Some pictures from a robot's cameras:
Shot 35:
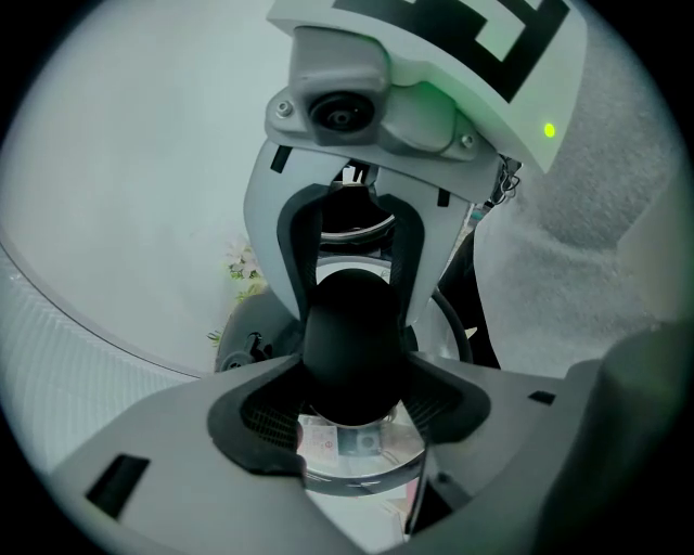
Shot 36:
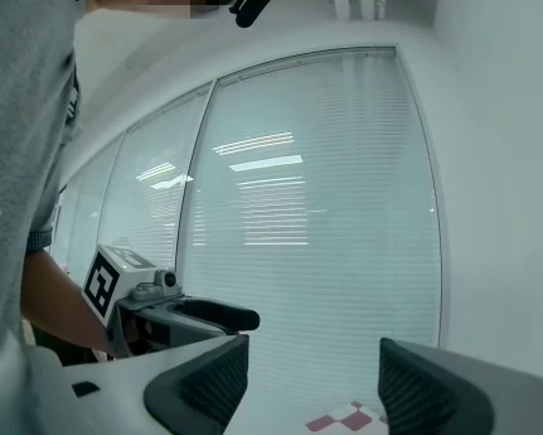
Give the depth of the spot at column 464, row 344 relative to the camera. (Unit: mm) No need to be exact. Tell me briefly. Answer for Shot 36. Maybe 311 millimeters.
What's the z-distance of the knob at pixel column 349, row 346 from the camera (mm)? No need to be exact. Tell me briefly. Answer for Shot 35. About 85 millimeters.
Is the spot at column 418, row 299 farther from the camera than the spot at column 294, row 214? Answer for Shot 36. Nope.
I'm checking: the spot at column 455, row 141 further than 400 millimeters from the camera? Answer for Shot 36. Yep.
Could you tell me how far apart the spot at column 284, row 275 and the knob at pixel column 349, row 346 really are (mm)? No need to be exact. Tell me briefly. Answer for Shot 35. roughly 63 millimeters
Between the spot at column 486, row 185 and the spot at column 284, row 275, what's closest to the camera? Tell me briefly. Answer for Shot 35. The spot at column 486, row 185.
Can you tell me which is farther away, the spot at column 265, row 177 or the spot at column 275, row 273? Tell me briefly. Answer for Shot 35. The spot at column 275, row 273 is deeper.
